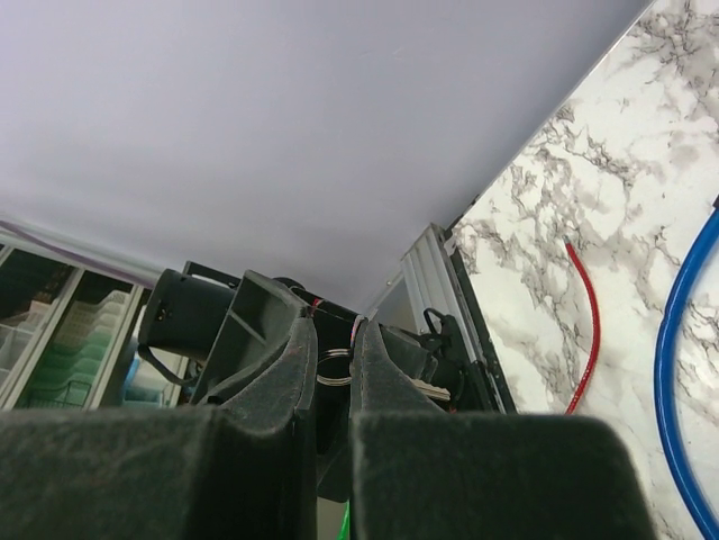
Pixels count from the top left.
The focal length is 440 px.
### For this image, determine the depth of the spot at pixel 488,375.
~53.1 centimetres

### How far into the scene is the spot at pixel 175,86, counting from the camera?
~56.2 centimetres

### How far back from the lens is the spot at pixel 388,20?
~53.5 centimetres

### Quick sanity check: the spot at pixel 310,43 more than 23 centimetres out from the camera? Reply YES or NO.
YES

